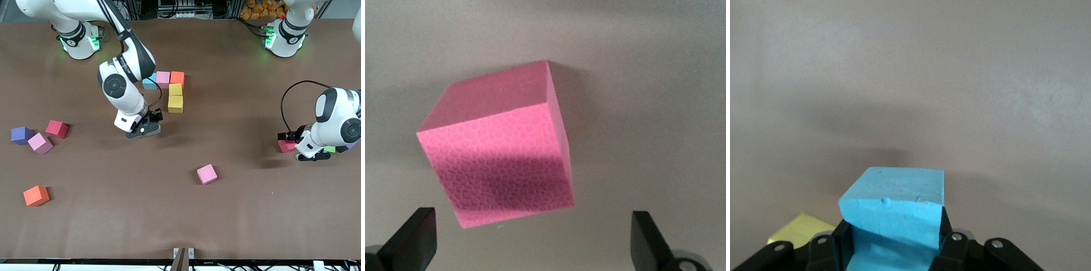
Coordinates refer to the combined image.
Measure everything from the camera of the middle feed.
The lateral correction needed for the red cube at [499, 146] is to the left.
